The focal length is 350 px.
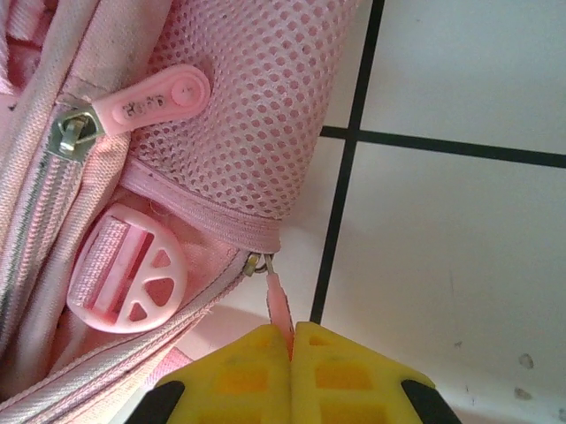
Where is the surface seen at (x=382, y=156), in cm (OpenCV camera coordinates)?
(3.3, -1.9, 11.4)

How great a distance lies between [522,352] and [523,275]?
0.073 feet

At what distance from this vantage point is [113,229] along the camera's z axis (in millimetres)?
86

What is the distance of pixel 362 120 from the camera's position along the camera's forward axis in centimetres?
11.6

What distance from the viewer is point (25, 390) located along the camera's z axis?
8.5 cm

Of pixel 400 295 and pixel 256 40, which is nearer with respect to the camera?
pixel 256 40

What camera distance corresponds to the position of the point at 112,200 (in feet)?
0.298

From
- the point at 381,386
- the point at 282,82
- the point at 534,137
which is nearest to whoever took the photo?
the point at 381,386

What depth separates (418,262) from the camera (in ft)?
0.359

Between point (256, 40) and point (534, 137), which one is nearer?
point (256, 40)

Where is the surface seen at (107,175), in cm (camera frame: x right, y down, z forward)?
(-4.3, -1.0, 8.5)

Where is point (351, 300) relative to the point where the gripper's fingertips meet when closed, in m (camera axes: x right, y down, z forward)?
(0.021, -0.006, 0.022)

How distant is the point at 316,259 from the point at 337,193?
0.024 meters

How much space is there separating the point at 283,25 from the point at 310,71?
12mm

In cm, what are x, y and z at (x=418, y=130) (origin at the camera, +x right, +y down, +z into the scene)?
(4.3, -2.7, 11.1)

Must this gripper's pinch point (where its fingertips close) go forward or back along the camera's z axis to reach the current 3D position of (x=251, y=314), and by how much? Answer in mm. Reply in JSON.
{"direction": "forward", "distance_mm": 31}

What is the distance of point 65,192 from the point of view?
0.082 metres

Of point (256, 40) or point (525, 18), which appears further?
point (525, 18)

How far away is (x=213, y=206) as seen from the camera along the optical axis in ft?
0.287

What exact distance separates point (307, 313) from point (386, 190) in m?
0.049

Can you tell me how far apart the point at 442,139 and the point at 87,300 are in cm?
11.1

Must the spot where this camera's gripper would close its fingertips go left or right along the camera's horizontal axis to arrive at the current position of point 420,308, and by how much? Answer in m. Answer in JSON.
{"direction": "right", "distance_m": 0.041}

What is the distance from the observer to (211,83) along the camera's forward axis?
86 mm

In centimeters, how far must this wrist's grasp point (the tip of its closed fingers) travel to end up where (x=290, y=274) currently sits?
3.1

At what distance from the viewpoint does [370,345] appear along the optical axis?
11.3cm

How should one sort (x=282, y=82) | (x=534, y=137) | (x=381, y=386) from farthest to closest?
1. (x=534, y=137)
2. (x=282, y=82)
3. (x=381, y=386)

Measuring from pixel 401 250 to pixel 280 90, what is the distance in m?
0.063
